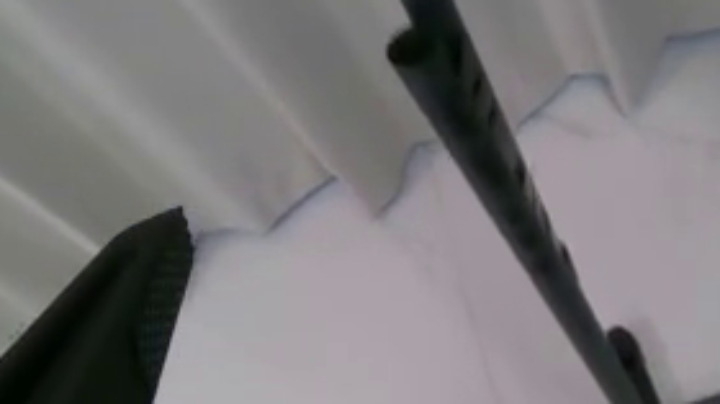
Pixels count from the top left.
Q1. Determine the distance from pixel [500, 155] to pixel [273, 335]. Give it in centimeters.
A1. Close to 96.1 cm.

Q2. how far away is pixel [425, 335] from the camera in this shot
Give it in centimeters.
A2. About 119.7 cm.

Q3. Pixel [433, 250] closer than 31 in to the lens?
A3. No

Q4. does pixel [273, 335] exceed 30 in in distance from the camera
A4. Yes

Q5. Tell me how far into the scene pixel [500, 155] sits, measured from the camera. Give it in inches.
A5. Close to 16.2 in.

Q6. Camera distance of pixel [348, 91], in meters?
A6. Roughly 1.227 m.

